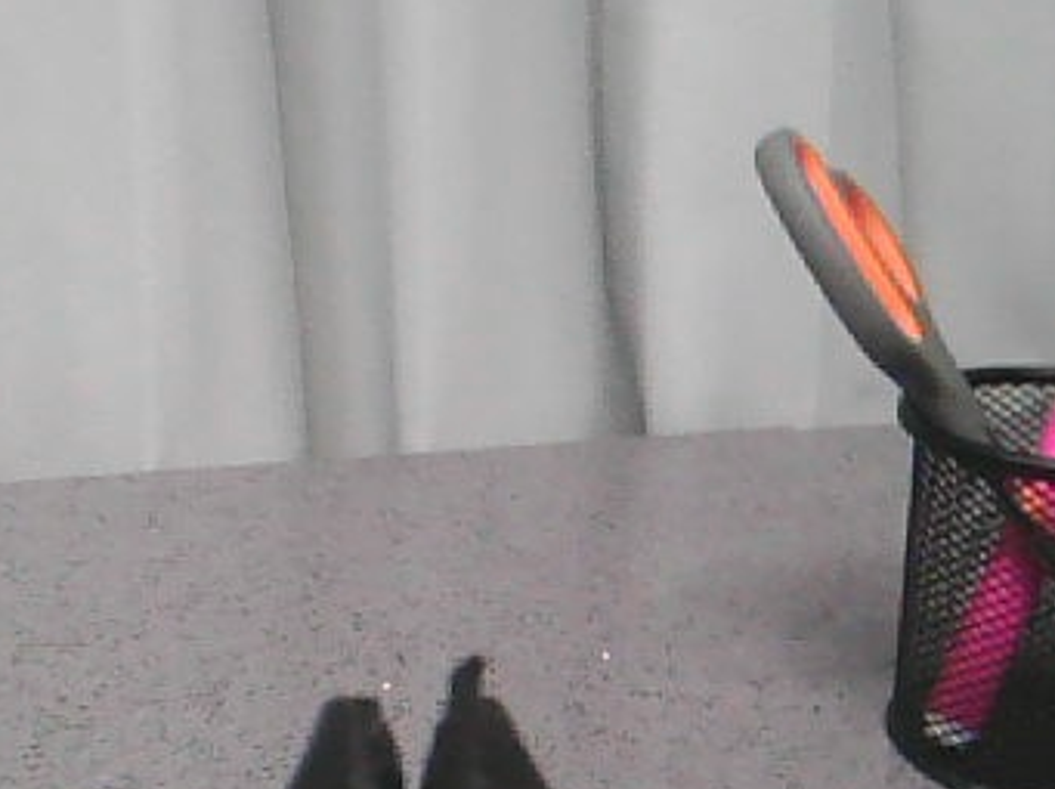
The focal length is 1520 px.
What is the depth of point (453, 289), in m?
0.641
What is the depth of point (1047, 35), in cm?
69.9
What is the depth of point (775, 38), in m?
0.636
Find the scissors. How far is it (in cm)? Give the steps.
Location: (855, 255)
Opposite edges: (781, 131), (964, 436)
Span in the image = √((964 - 781)² + (436 - 131)²) = 356 px
Real span ≈ 9.2 cm
Distance from the camera = focal length · real span / span in the image = 1520 · 9.2 / 356 = 39.3 cm
